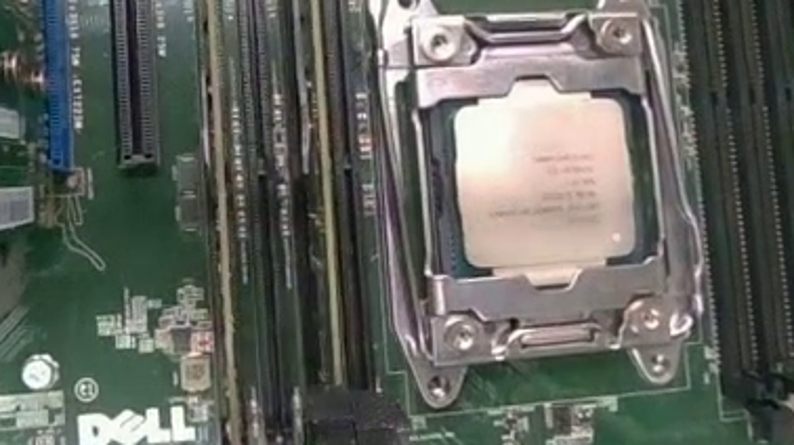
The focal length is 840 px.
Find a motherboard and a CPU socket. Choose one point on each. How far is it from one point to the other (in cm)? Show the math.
Motherboard: at (185, 13), depth ≈ 20.1 cm
CPU socket: at (536, 210), depth ≈ 19.8 cm
Difference in the image plane ≈ 9.6 cm
Depth difference = 20.1 - 19.8 = 0.3 cm
Distance = sqrt(difference in the image plane^2 + depth difference^2) = sqrt(9.6^2 + 0.3^2) = 9.6 cm
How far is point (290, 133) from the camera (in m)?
0.199
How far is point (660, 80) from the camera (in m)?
0.206
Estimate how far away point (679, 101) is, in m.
0.212
